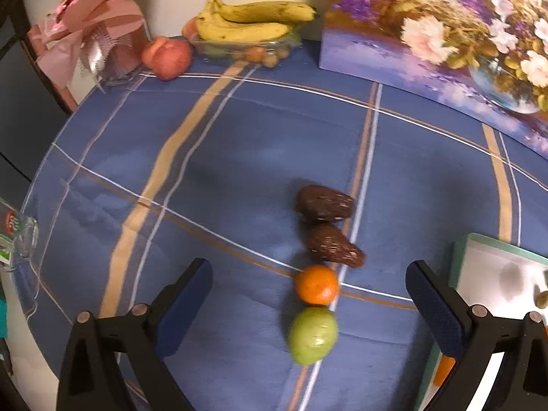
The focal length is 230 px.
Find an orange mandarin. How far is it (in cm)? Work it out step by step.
Pixel: (317, 285)
Edges: (294, 285), (339, 285)
Size in pixels = 339 - 294 = 45 px
True size ≈ 3.6 cm
Distance from the camera = focal length * true size / size in pixels = 230 * 3.6 / 45 = 18.4 cm
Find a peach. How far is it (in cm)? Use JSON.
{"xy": [167, 57], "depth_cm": 29.1}
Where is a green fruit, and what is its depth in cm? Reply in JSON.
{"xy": [313, 334], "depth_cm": 14.9}
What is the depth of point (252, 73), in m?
0.326
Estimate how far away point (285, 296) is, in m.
0.191
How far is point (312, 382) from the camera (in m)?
0.155
